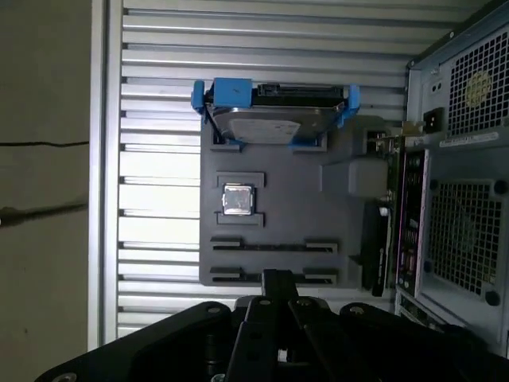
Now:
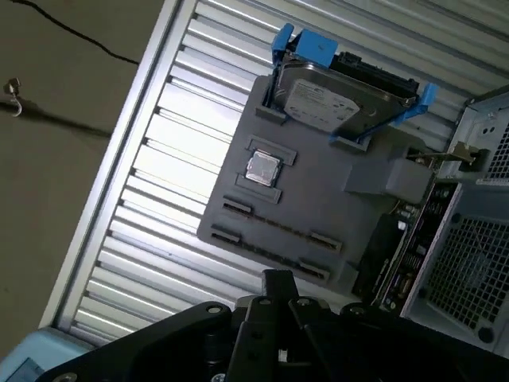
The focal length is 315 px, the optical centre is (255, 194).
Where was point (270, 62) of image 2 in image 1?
hidden
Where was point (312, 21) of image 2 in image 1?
[234, 44]
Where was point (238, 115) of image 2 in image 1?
[197, 157]
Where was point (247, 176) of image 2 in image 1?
[226, 212]
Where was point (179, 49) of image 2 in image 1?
[121, 116]
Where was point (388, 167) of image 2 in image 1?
[345, 170]
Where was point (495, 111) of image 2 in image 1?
[436, 67]
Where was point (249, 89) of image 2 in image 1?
[198, 129]
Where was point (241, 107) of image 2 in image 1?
[198, 148]
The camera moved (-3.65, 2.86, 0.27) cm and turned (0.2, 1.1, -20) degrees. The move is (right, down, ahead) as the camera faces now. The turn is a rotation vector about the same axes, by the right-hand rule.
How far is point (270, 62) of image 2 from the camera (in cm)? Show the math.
In image 1: hidden, so can't triangulate
Depth ≈ 36.8 cm
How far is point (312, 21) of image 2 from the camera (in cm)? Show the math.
In image 1: (234, 44)
Lens distortion: small
Without the rotation = (234, 44) rotated by (-0.2, -1.1, 20) degrees = (280, 46)
Parallax in x = 280 - 312 = -32 px
Pixels from centre = 280 - 255 = 25 px
Depth = (focal length × move right - pixels from centre × move ahead) / parallax = (315 × (-3.65) - 25 × 0.27) / (-32) = (-1149.75 - 6.75) / (-32) = -1156.5 / (-32) = 36.1 cm
